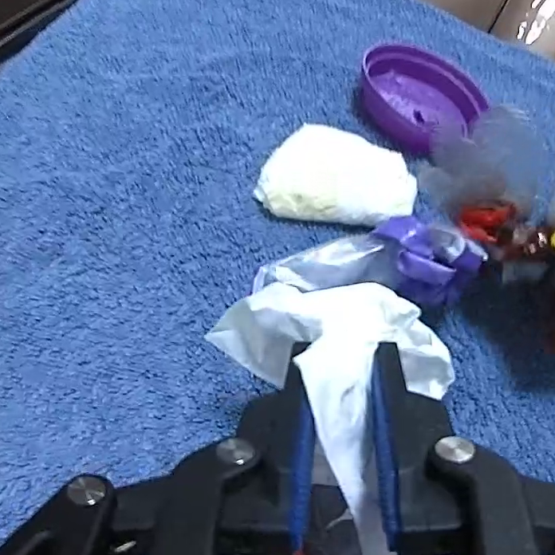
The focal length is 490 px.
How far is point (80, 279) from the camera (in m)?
0.16
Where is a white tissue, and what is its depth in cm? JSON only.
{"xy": [323, 175], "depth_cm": 21.5}
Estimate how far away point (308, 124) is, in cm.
23.5
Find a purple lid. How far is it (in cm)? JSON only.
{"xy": [416, 95], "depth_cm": 30.0}
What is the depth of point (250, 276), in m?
0.19
